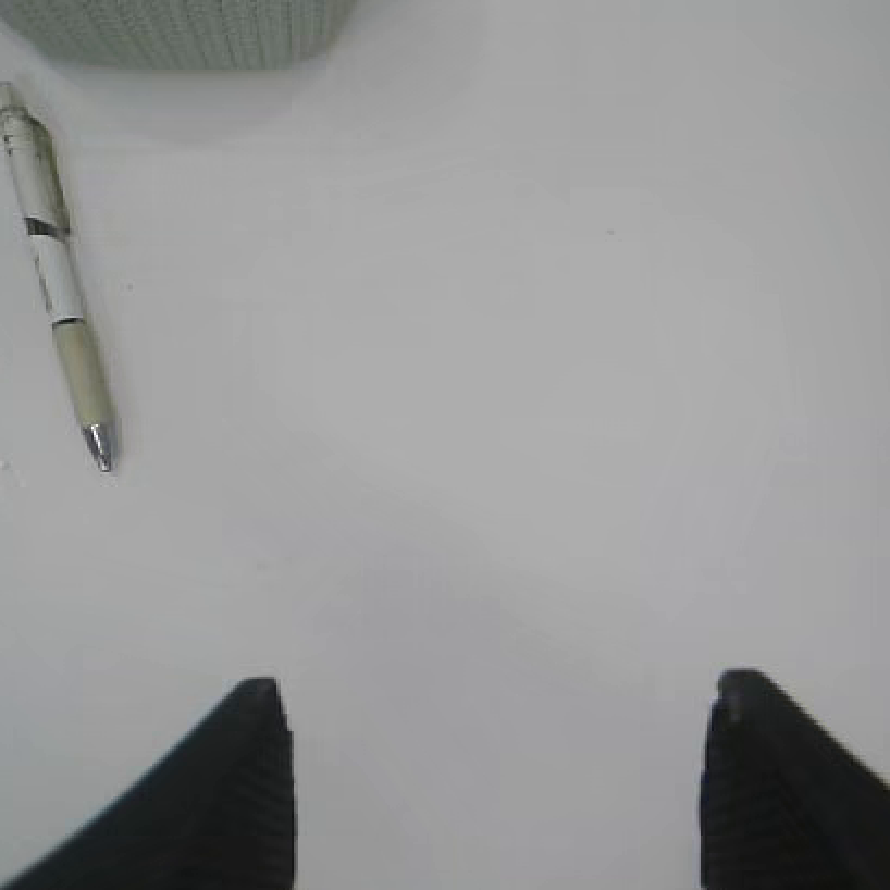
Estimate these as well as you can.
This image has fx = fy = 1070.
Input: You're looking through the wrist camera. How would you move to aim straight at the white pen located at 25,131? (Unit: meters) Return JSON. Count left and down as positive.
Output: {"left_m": 0.165, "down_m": -0.026}
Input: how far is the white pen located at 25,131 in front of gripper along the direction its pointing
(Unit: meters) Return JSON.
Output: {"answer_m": 0.316}
